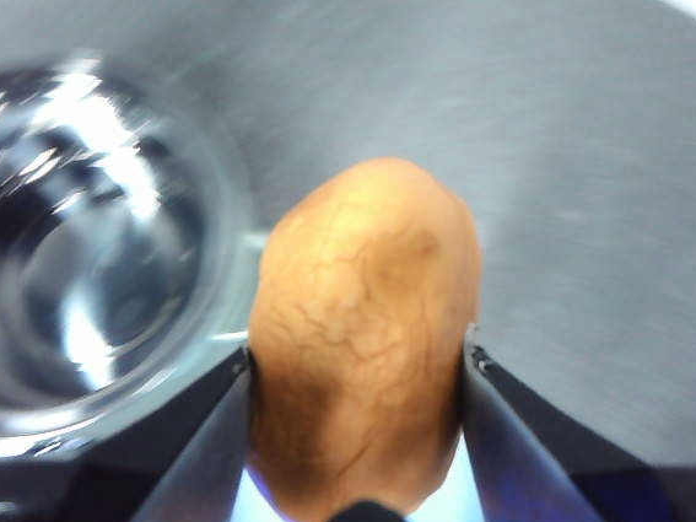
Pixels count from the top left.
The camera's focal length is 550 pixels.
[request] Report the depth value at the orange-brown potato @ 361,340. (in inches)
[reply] 4.2
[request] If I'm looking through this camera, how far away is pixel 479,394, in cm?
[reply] 11.1
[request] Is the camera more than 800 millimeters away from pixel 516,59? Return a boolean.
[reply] False
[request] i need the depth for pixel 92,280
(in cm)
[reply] 44.1
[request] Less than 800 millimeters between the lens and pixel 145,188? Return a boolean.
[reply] True
